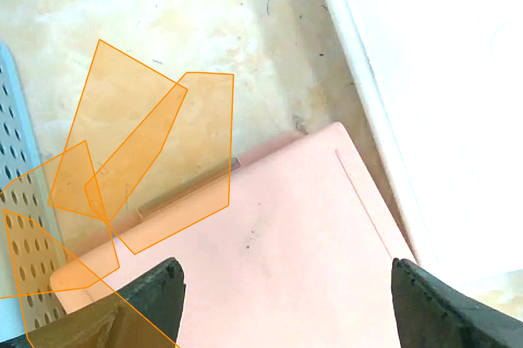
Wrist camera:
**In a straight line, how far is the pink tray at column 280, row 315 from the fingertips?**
10.6 cm

